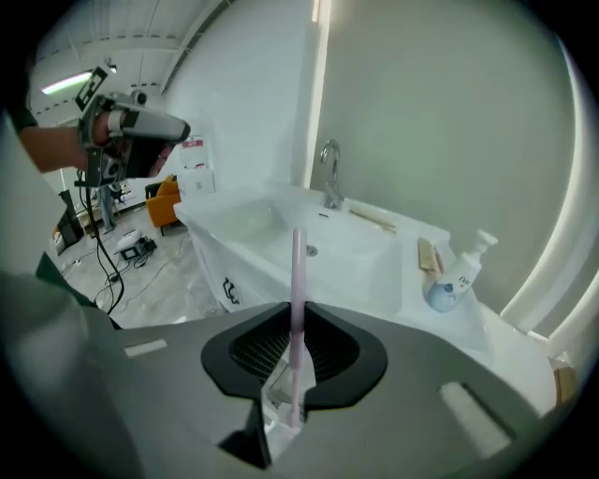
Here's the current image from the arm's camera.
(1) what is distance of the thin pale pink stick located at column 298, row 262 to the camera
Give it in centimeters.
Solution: The thin pale pink stick located at column 298, row 262 sits about 11.3 centimeters away.
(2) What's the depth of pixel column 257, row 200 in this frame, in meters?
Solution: The depth is 0.608 meters.
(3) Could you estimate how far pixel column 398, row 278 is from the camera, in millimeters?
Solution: Pixel column 398, row 278 sits about 304 millimeters away.
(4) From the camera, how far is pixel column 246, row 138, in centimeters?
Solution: Roughly 76.9 centimeters from the viewpoint.
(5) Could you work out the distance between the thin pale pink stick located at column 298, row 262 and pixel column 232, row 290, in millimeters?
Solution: Close to 469 millimeters.
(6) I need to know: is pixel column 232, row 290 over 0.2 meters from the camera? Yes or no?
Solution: Yes
